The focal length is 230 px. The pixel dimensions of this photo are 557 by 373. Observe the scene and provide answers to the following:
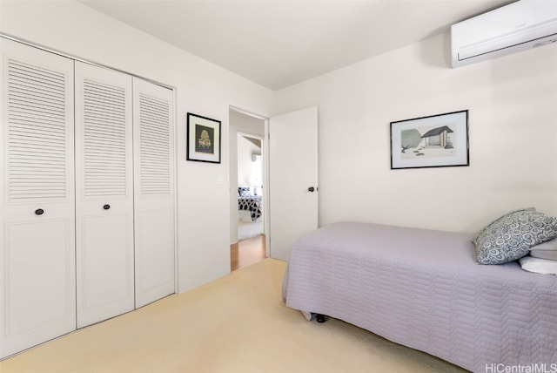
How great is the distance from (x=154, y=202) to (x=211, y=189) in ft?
1.99

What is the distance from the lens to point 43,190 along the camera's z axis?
5.13 feet

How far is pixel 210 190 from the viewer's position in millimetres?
2578

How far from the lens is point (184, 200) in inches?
92.4

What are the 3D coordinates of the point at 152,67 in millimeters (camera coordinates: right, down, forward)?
(-1151, -1087, 2105)

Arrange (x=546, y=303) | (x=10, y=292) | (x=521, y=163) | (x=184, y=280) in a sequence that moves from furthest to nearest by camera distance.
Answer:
(x=184, y=280) → (x=521, y=163) → (x=10, y=292) → (x=546, y=303)

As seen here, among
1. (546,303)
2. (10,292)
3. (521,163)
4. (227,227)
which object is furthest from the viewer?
(227,227)

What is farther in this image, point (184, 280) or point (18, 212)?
point (184, 280)

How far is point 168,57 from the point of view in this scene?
2219 millimetres

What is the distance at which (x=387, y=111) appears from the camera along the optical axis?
8.02 ft

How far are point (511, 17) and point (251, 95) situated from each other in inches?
97.7

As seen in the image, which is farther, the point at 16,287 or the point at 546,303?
the point at 16,287

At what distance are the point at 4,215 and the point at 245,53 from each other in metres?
2.31

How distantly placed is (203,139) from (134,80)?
773mm

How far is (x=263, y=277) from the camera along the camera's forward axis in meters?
2.63

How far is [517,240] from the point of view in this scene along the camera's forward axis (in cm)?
118

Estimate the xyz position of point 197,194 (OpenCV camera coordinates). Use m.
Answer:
(-0.86, 0.09, 2.46)

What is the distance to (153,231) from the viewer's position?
2141 mm

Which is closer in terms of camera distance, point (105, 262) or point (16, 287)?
point (16, 287)

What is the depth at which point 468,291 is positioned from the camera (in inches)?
45.9

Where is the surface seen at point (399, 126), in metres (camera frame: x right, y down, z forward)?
(1.24, -0.61, 2.37)

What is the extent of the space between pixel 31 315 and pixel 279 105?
3.23 meters

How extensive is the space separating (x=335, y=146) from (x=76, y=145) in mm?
2479
